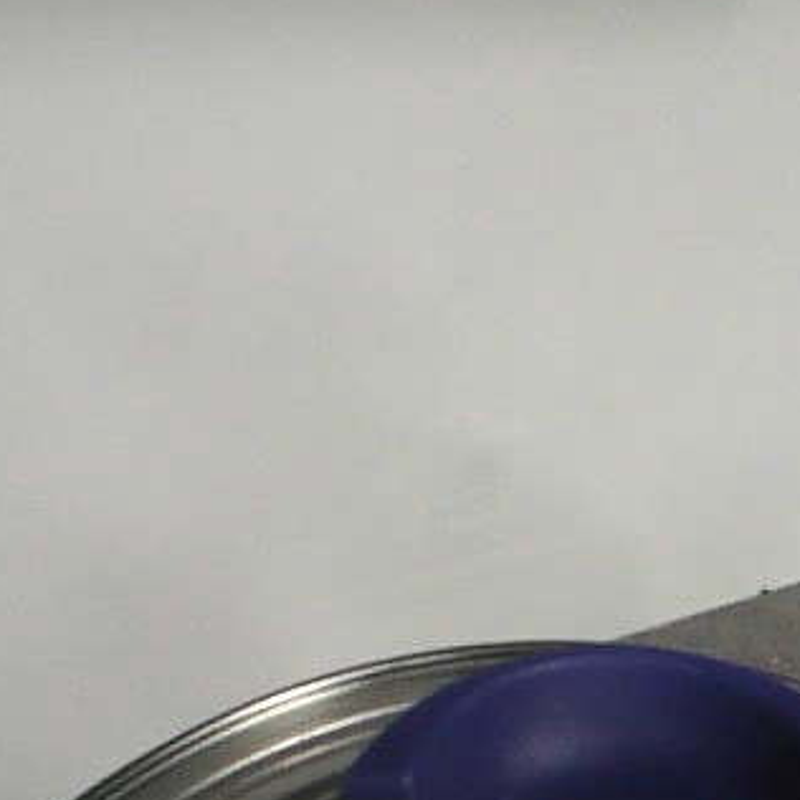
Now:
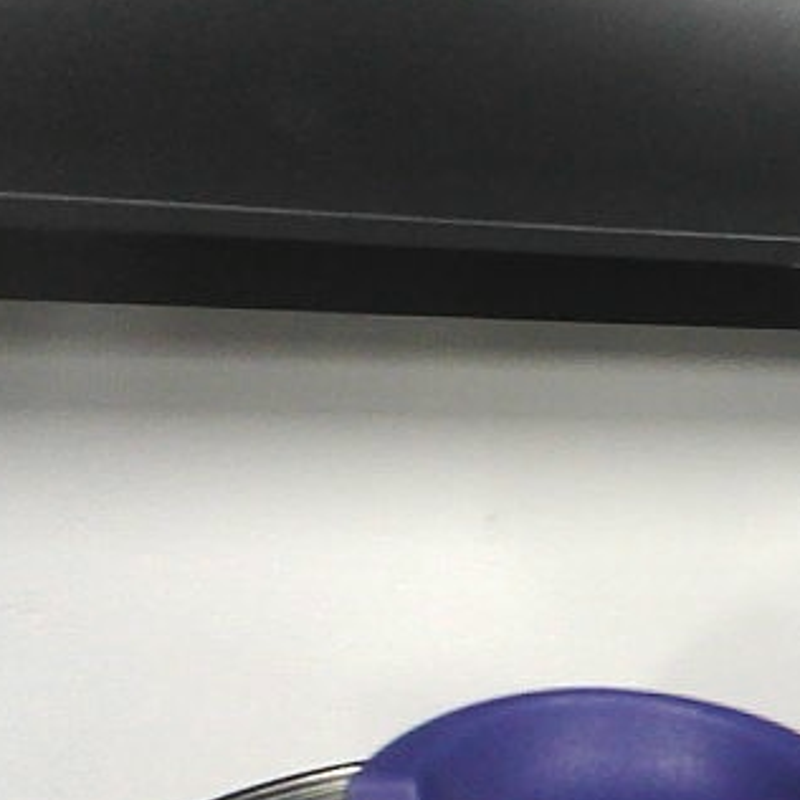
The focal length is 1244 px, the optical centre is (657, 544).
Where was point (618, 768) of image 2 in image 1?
moved
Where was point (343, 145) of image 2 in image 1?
out of view
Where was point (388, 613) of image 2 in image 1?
out of view
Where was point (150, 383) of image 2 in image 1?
out of view
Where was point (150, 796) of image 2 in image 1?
out of view
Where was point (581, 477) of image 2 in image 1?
out of view
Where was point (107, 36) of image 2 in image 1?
out of view
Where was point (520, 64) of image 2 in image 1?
out of view
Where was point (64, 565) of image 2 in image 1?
out of view
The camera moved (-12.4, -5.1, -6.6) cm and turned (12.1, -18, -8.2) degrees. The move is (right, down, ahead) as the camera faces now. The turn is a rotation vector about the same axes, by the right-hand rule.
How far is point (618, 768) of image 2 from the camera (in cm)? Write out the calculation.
Match in image 1: it moved, so can't triangulate
Depth by eye ≈ 14.6 cm
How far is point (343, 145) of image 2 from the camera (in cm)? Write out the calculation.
Match in image 1: out of view, so can't triangulate
Depth by eye ≈ 26.4 cm
